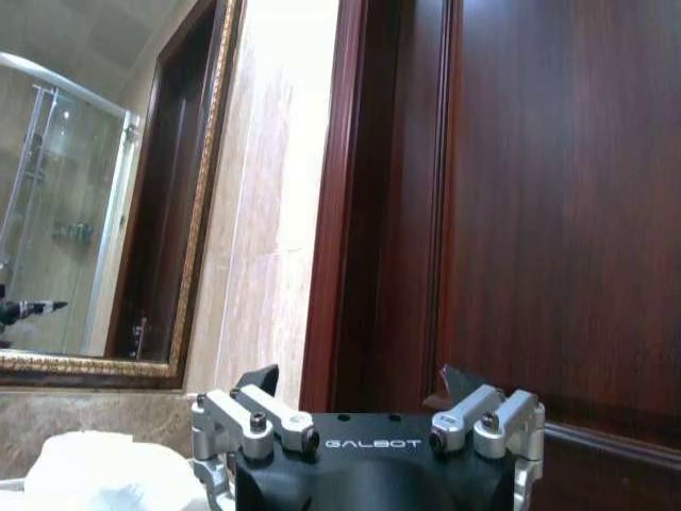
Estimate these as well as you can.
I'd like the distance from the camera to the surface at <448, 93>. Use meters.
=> approx. 0.666 meters
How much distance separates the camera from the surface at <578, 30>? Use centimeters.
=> approx. 51.6 centimeters
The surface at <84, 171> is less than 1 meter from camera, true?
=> no
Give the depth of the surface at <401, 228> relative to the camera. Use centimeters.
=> approx. 69.1 centimeters
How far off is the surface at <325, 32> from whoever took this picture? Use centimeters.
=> approx. 83.5 centimeters
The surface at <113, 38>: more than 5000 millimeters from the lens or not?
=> no
